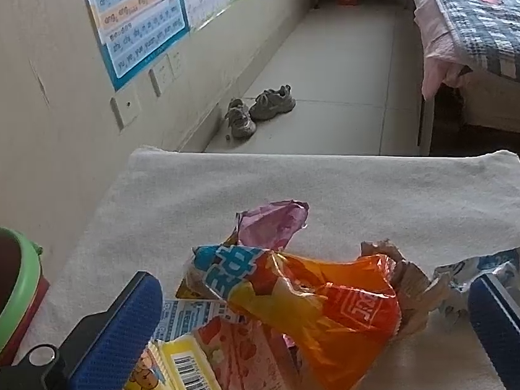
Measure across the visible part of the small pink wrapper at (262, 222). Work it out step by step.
Physical size: about 6.0 cm
Opposite edges: (236, 219), (303, 227)
Size in pixels = sqrt((303 - 236)^2 + (227 - 219)^2) = 67 px
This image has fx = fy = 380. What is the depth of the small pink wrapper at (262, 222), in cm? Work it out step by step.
Depth = focal length * physical size / size in pixels = 380 * 6.0 / 67 = 34.0 cm
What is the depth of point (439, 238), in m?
0.368
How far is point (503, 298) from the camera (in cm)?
8.6
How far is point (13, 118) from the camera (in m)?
0.538
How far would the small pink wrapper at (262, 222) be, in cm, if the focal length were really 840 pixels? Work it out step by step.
Depth = focal length * physical size / size in pixels = 840 * 6.0 / 67 = 75.2 cm
